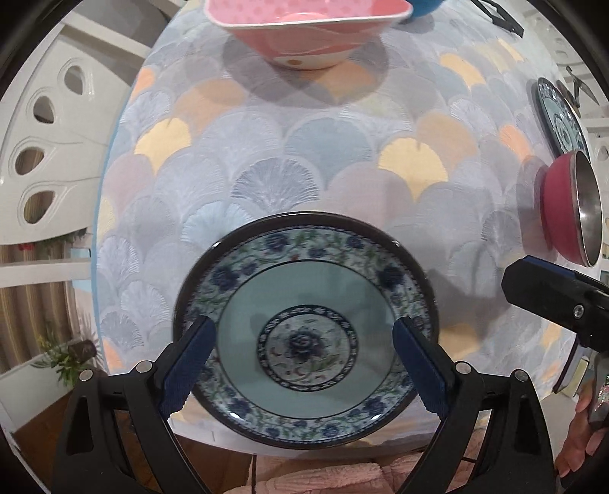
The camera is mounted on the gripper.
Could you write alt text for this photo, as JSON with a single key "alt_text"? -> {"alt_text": "A robot gripper reaches over a decorated plate on a table covered with a scallop-patterned cloth, with a pink bowl nearby."}
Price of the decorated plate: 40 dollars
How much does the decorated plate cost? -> 40 dollars
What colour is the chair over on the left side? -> The chair on the left is white.
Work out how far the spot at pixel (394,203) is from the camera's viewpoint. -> Approx. 18.6 centimeters
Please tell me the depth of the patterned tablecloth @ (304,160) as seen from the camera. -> Approx. 18.7 centimeters
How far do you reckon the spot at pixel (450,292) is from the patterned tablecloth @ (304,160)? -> Approx. 18.2 centimeters
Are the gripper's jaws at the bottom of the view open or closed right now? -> The gripper is open, with its two jaws spread apart.
